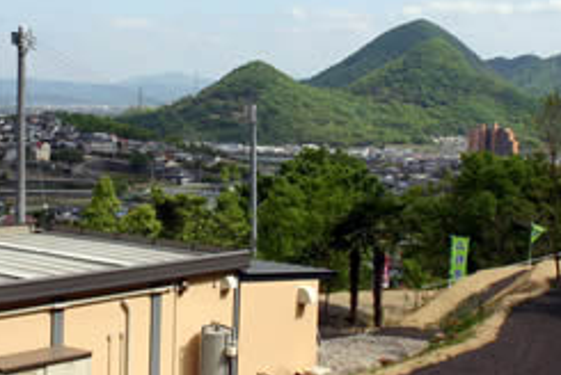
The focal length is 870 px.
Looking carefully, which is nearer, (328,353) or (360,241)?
(328,353)

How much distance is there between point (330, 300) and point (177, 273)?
18765 mm

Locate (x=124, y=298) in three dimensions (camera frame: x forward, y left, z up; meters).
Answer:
(13.56, 2.44, -1.73)

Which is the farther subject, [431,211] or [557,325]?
[431,211]

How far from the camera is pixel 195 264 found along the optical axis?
1473 centimetres

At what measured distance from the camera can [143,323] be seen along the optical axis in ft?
45.8

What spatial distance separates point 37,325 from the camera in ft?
40.3

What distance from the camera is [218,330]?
1511 centimetres

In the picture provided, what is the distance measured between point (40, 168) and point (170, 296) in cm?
6421

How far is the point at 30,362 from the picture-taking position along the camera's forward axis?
11343mm

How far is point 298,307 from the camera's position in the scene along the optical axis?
56.7 ft

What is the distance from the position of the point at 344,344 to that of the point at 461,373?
7.30 meters

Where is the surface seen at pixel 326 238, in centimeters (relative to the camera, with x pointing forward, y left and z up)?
(3787, -186, -216)

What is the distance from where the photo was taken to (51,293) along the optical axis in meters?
12.3

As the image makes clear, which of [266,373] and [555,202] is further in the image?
[555,202]

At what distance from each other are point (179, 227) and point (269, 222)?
158 inches

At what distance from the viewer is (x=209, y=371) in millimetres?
14837

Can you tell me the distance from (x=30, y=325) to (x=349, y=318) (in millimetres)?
17716

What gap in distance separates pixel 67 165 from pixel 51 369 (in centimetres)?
6758

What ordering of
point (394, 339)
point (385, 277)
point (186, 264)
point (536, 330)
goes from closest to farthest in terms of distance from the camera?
point (186, 264) < point (536, 330) < point (394, 339) < point (385, 277)

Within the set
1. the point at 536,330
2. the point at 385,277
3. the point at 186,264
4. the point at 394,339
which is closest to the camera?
the point at 186,264

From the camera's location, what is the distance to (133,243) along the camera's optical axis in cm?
1751

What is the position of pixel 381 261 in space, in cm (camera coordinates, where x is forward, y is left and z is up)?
(2718, -296, -222)
